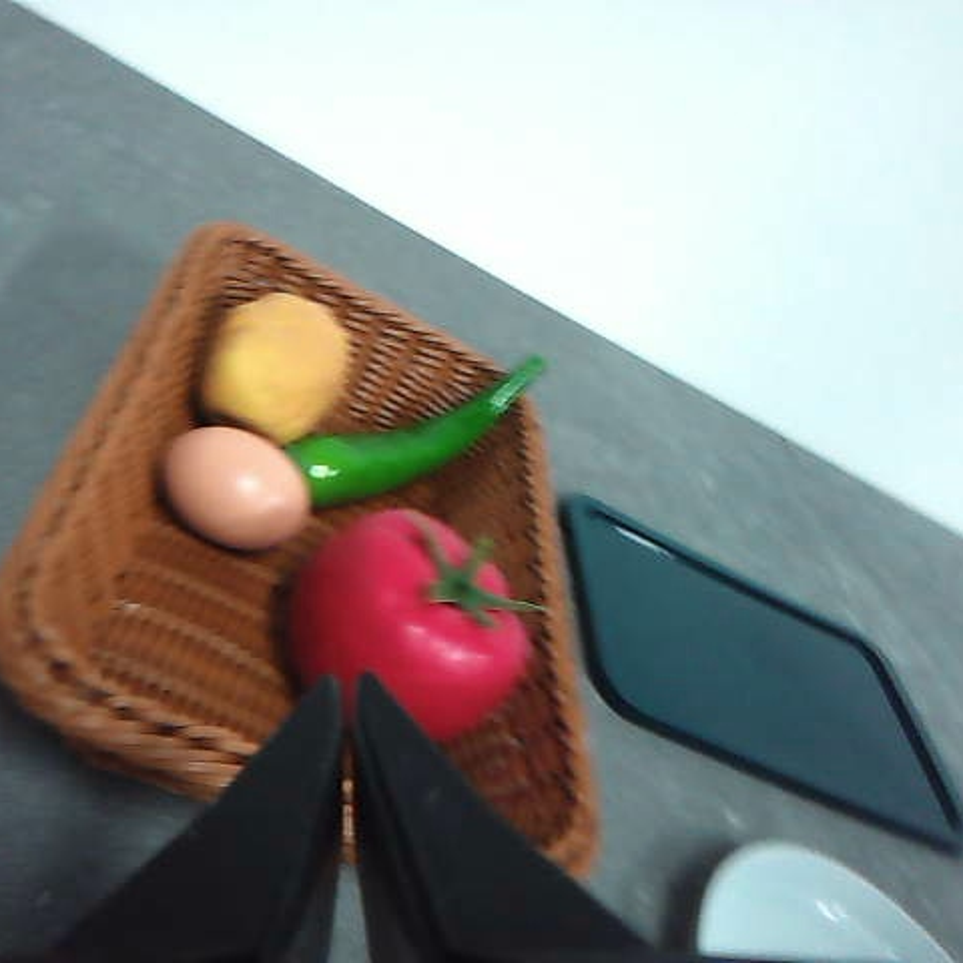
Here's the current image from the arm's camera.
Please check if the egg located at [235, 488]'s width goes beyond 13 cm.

No.

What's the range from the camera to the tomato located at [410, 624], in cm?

It's roughly 28.8 cm from the lens.

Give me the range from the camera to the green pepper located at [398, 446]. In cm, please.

Its depth is about 42.0 cm.

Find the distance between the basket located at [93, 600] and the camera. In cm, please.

The camera is 30.1 cm from the basket located at [93, 600].

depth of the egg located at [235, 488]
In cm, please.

Approximately 33.8 cm.

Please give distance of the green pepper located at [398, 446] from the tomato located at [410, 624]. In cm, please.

About 14.6 cm, straight-line.

